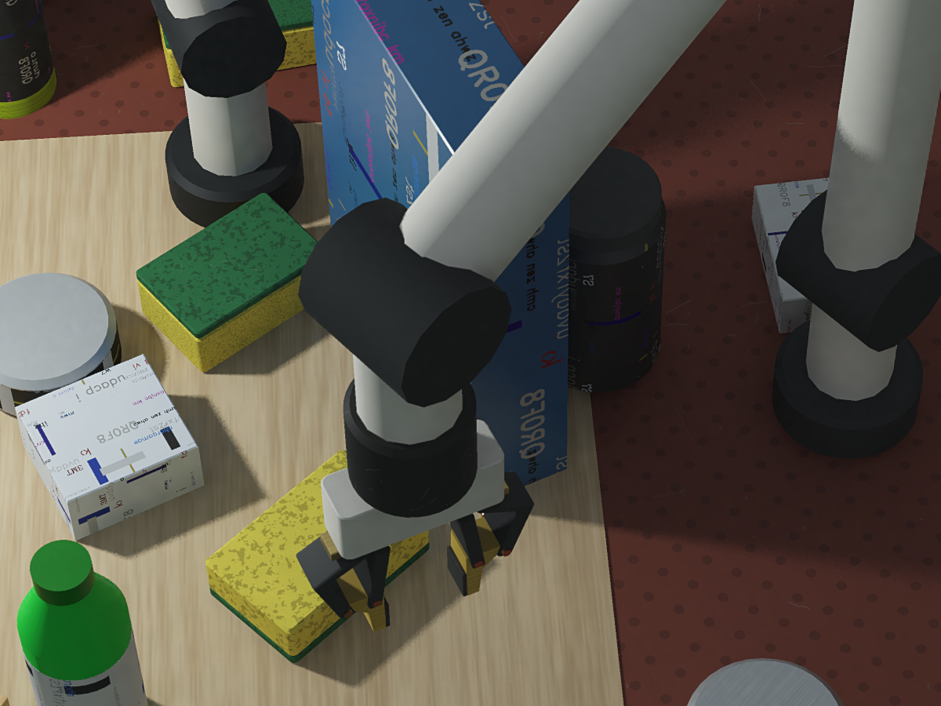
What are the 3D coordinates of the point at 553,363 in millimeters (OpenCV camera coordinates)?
(44, 6, 1577)

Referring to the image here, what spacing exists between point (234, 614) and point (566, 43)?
0.469 m

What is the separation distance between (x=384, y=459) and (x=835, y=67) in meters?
0.624

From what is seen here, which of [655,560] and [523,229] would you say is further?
[655,560]

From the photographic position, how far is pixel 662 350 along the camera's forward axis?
1.711 m

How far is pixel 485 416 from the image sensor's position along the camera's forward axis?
1.585 meters

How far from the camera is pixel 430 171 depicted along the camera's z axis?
1.481m

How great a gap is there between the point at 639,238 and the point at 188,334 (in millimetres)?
271

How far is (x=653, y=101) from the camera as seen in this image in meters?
1.831

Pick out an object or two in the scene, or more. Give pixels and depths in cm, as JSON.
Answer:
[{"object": "jar", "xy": [615, 272], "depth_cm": 160.2}, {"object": "bottle", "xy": [78, 633], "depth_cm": 145.7}]

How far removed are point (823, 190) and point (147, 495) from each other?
1.423 feet

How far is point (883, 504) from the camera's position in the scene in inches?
64.66

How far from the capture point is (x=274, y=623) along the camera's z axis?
156.6cm

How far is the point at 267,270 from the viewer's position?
170.3 cm

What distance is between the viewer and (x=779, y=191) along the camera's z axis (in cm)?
174.3

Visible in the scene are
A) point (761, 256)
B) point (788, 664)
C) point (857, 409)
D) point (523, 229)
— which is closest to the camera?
point (523, 229)

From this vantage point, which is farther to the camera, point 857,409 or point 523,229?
point 857,409

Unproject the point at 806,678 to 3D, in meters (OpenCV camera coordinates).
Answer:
(0.173, 0.167, 1.533)
